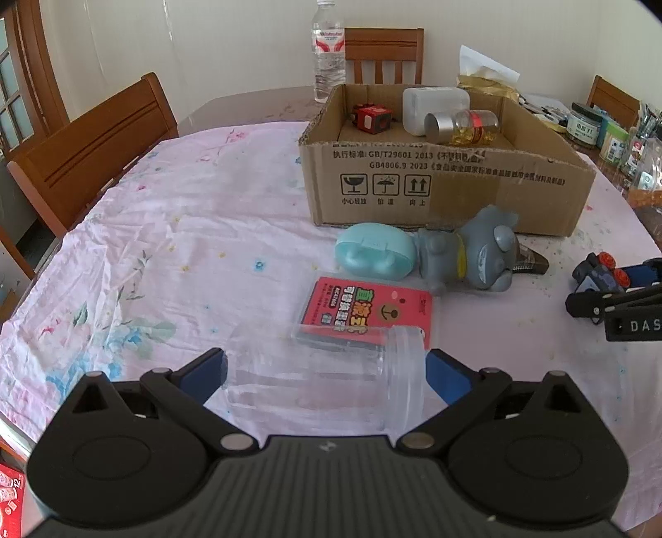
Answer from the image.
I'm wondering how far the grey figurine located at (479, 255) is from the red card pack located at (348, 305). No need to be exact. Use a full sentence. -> The actual distance between the red card pack located at (348, 305) and the grey figurine located at (479, 255) is close to 87 millimeters.
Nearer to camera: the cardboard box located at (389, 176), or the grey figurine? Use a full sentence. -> The nearer to the camera, of the cardboard box located at (389, 176) and the grey figurine, is the grey figurine.
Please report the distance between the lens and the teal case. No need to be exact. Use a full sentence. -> The depth of the teal case is 208 millimeters.
